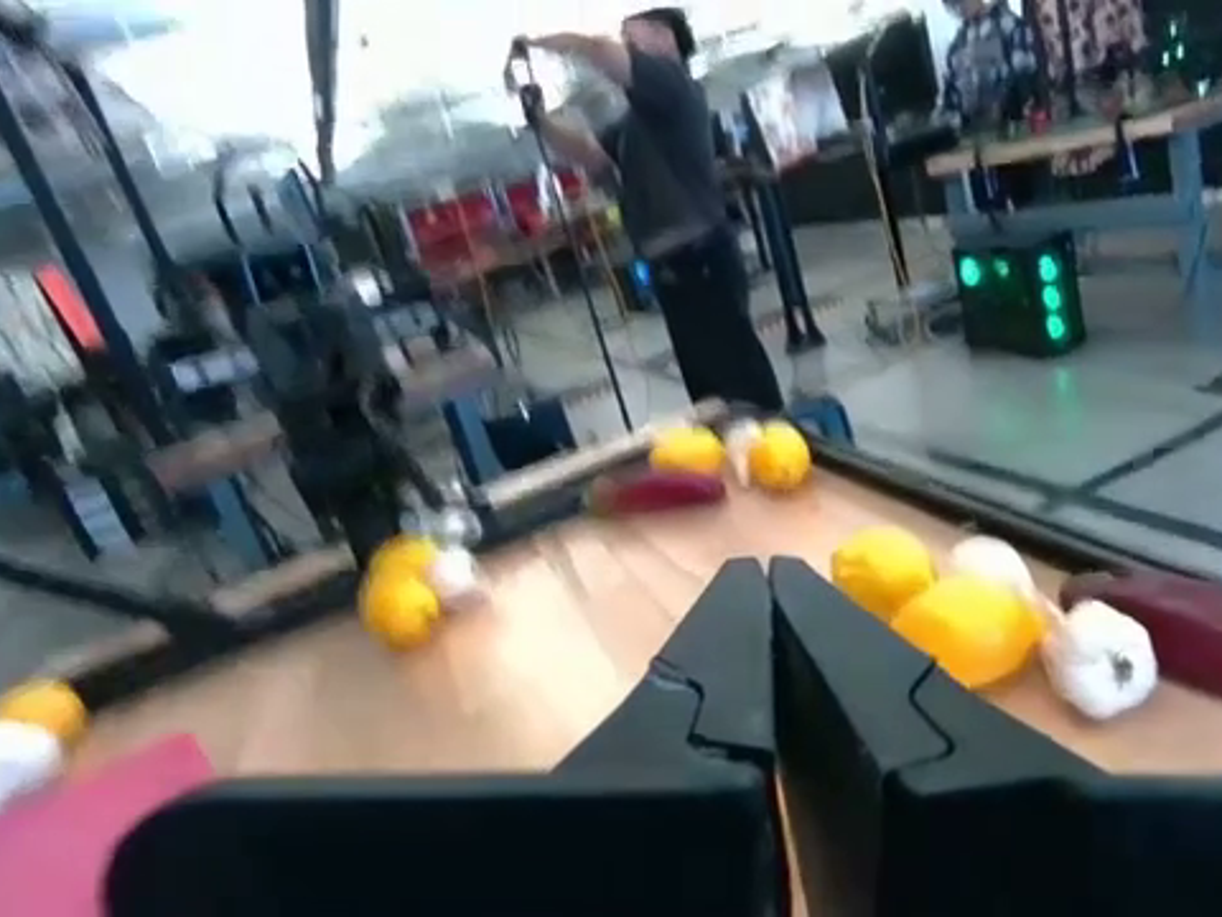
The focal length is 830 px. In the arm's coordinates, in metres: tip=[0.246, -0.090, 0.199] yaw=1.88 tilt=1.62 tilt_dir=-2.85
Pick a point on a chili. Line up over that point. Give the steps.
Chili: pixel (1220, 640)
Where the gripper would land: below the image
Gap right in the image ≈ 0.173 m
Gap up in the image ≈ 0.204 m
Image right, in the arm's axes = (cos(yaw), sin(yaw)) = (cos(1.88), sin(1.88)) = (-0.304, 0.953)
Image up, in the arm's axes = (-sin(yaw), cos(yaw)) = (-0.953, -0.304)
Move = gap right × image right + gap up × image up = 0.173 × (-0.304, 0.953) + 0.204 × (-0.953, -0.304) = (-0.247, 0.103) m
Target = tip + move = (0.246, -0.090) + (-0.247, 0.103) = (-0.001, 0.013) m
Distance to move = √((-0.247)² + 0.103²) = 0.268 m
Lined up before moving (within 0.02 m)? 0.268 ≥ 0.02, so no
